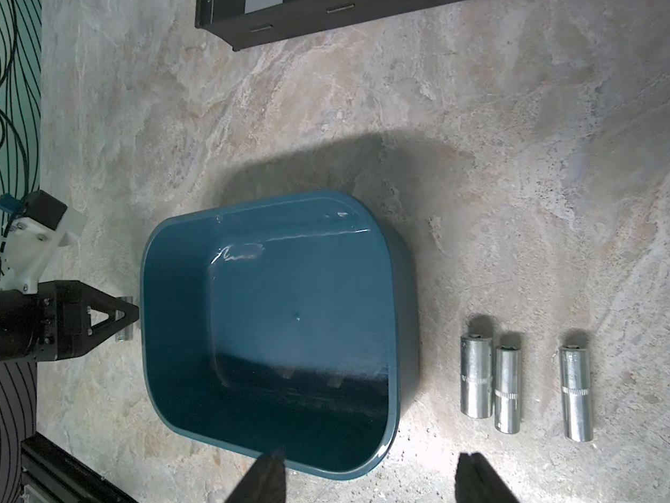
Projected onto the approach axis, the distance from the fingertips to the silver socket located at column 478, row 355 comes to 112 mm.
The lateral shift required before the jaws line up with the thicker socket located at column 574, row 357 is 116 mm right.
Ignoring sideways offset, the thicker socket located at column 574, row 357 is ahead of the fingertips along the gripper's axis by 97 mm.
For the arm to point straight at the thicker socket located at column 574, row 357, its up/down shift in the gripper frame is 44 mm down.
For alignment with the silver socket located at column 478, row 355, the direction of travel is right.
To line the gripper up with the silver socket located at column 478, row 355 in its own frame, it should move 68 mm right and 54 mm down.
